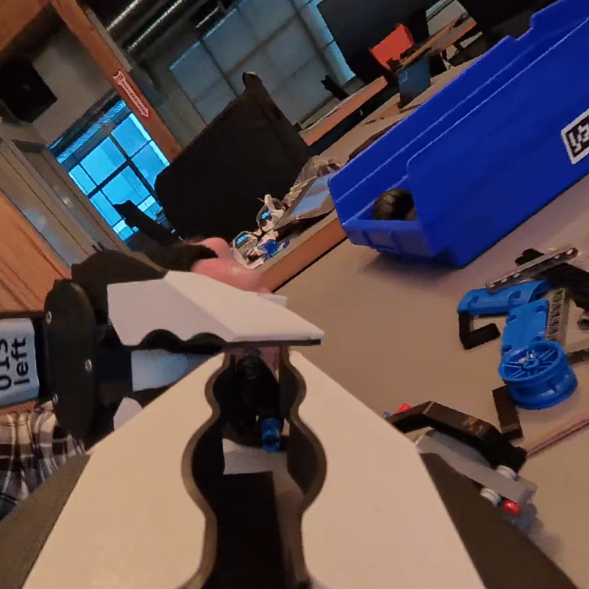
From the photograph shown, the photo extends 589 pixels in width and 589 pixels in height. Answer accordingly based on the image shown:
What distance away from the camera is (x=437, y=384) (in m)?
0.33

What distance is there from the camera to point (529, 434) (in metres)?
0.24

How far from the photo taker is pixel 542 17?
25.01 inches

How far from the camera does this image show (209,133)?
120.8 cm

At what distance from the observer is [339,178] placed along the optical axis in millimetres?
617

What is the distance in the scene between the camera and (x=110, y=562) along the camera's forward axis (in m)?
0.06

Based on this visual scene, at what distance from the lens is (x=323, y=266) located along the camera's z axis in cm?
74.8

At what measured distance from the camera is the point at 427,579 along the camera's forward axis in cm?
6.5

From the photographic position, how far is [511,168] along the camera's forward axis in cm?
44.5
